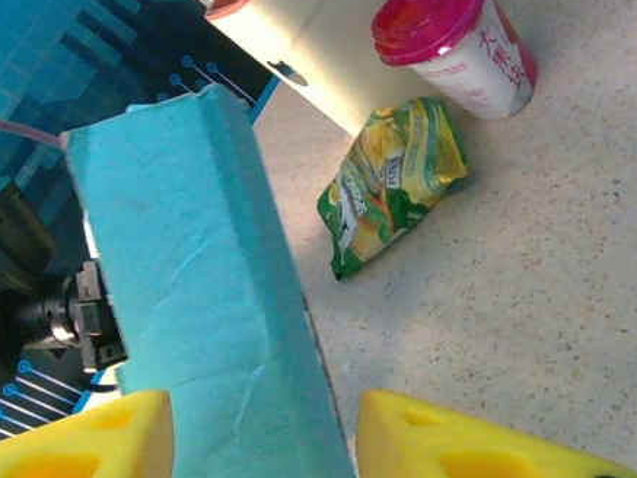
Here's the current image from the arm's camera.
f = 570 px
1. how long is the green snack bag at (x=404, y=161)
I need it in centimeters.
14.0
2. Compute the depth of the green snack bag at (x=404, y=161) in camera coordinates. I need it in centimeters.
42.8
